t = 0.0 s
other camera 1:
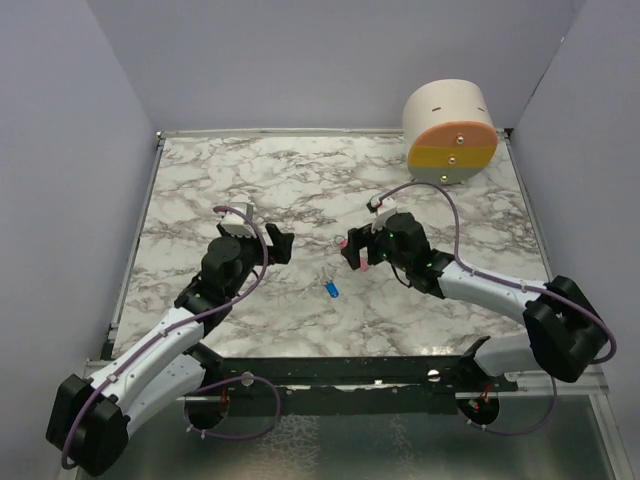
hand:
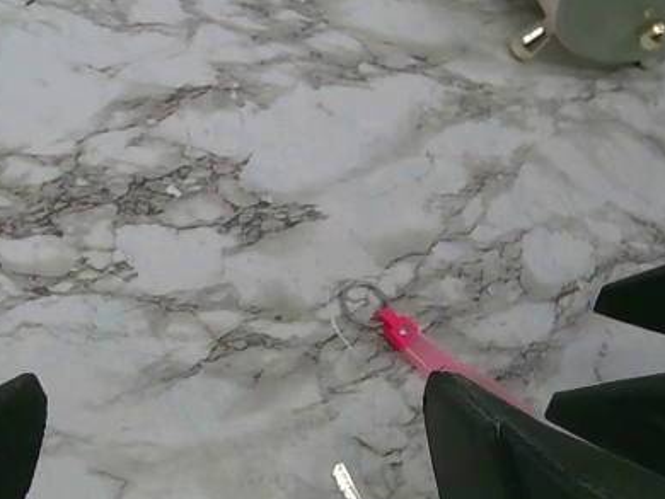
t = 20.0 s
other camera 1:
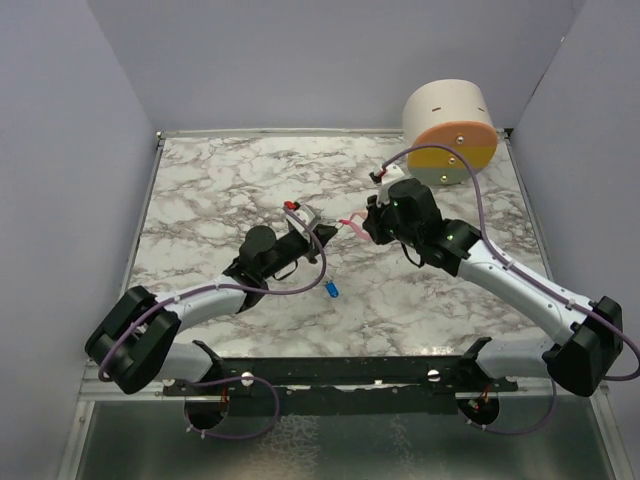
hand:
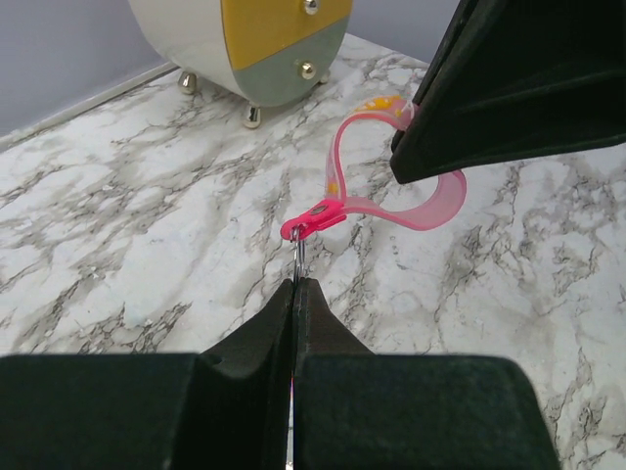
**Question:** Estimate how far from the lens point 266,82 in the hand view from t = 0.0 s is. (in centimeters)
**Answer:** 43.5

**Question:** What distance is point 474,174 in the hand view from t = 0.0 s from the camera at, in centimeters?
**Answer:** 47.6

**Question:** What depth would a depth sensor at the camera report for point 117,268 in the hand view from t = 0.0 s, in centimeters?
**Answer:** 32.6

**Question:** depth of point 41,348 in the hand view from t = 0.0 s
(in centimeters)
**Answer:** 29.1

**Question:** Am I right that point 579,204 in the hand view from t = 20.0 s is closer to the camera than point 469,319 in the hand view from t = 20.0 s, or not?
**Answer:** no

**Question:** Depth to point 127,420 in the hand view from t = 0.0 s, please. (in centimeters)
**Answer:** 29.2

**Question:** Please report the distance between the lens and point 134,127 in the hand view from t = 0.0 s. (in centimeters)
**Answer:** 37.4

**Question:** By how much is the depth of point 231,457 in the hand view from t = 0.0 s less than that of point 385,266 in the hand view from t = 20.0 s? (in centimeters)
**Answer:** 7.0

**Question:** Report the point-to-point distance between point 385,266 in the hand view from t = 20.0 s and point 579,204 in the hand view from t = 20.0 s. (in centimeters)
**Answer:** 26.0

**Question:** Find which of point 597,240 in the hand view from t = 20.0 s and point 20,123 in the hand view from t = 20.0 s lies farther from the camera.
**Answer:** point 20,123 in the hand view from t = 20.0 s

